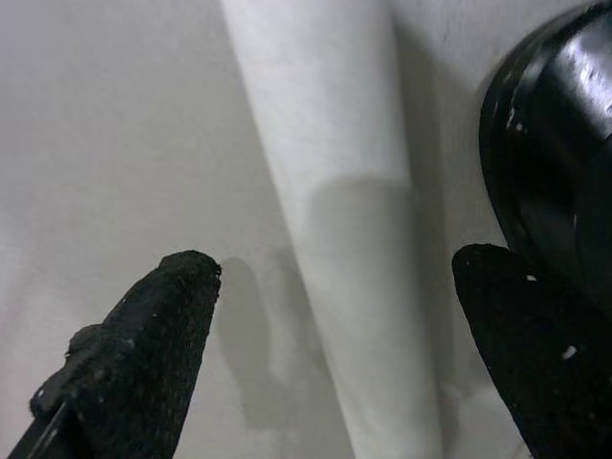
**Question:** The point at (x=372, y=232) is how far from the camera?
**Answer:** approximately 3.8 inches

**Question:** What depth does the camera see the point at (x=435, y=233) at?
**Answer:** approximately 4.8 inches

**Question:** Is the gap between the camera and the white tapered post located at (x=335, y=191) smaller than 1.5 inches? Answer yes or no. If something is missing from the image, reply "n/a".
**Answer:** no

